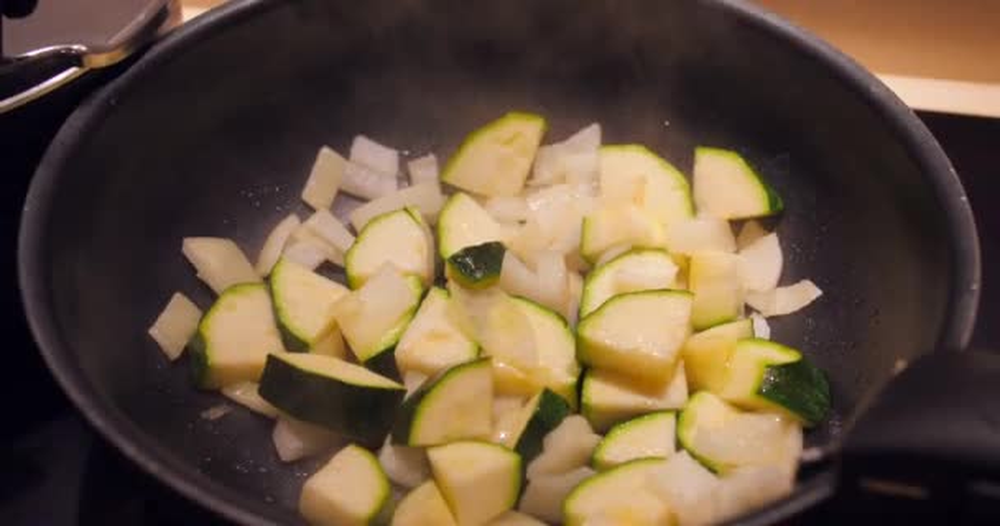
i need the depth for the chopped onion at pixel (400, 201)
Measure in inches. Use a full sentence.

Along the camera's viewing axis, the chopped onion at pixel (400, 201) is 19.3in out.

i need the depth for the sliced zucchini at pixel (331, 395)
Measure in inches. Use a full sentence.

Along the camera's viewing axis, the sliced zucchini at pixel (331, 395) is 16.4in out.

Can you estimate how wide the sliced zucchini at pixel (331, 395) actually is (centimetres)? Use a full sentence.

The sliced zucchini at pixel (331, 395) has a width of 1.9cm.

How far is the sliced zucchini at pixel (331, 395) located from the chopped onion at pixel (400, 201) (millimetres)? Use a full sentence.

The segment joining the sliced zucchini at pixel (331, 395) and the chopped onion at pixel (400, 201) has a length of 95mm.

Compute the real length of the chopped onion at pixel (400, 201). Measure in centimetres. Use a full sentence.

At full length, the chopped onion at pixel (400, 201) measures close to 3.1cm.

